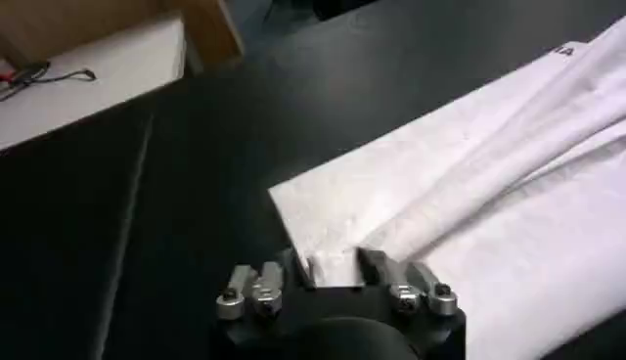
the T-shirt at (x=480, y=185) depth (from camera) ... 237 mm
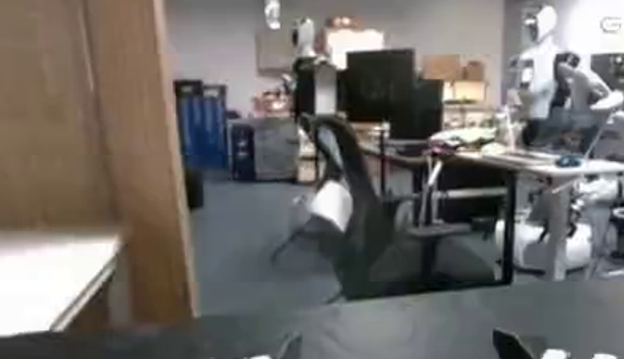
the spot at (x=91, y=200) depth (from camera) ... 1408 mm
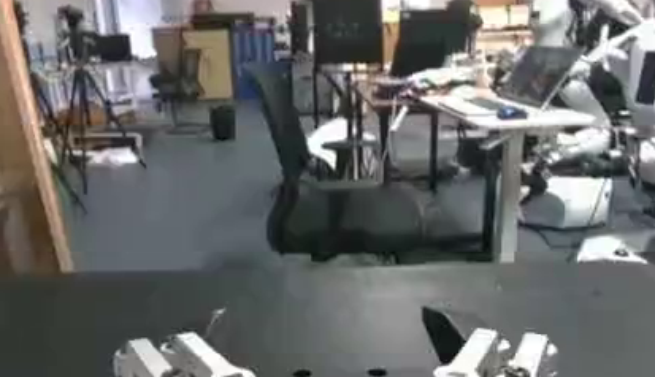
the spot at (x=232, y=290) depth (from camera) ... 637 mm
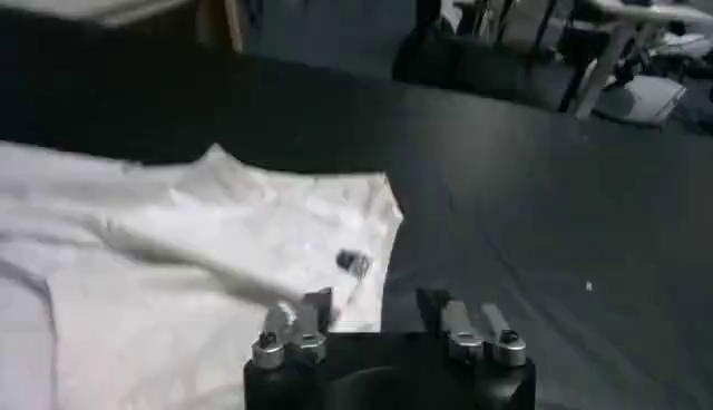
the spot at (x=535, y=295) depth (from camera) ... 292 mm
